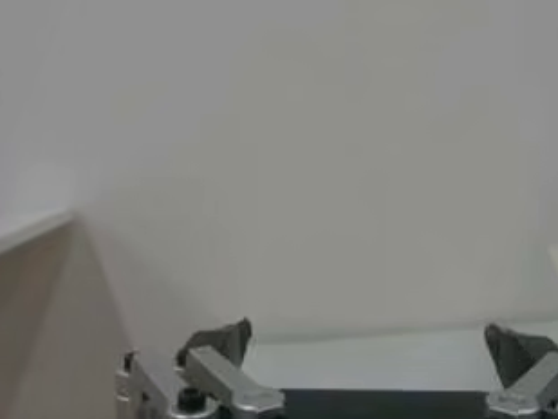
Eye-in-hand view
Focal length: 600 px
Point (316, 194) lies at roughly 72.0 cm from the camera.
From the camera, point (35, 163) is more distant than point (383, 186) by 11.8 cm.
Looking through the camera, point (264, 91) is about 71.1 cm away.
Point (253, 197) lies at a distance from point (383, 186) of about 16.1 cm.
